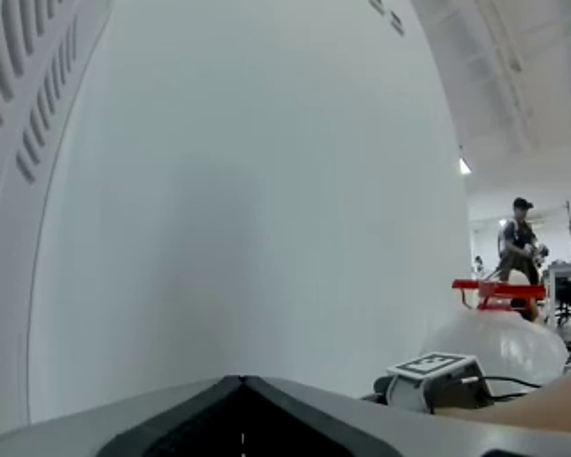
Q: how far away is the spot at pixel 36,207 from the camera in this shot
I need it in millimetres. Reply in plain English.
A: Approximately 150 millimeters.
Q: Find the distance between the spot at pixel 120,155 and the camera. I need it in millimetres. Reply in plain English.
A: I'd estimate 223 millimeters.
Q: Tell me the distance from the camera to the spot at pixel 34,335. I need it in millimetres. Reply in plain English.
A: It's about 151 millimeters away.
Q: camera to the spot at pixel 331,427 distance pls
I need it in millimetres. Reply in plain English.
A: Somewhere near 65 millimeters.
